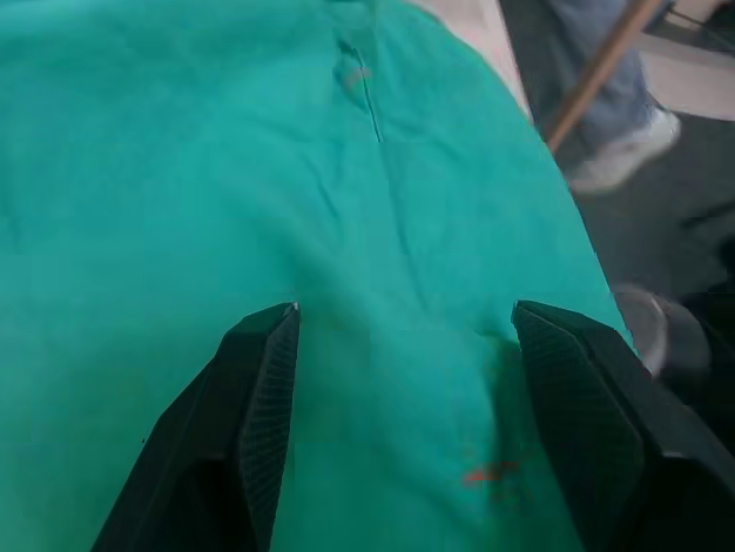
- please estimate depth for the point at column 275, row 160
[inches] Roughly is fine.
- Looks like 5in.
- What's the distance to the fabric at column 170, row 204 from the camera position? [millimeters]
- Roughly 113mm.
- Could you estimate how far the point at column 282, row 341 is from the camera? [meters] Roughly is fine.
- It's 0.08m away.
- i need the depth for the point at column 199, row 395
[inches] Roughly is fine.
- Depth: 3in.
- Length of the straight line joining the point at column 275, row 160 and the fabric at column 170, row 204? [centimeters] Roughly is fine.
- Looks like 3cm.
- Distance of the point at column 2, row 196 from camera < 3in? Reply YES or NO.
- NO
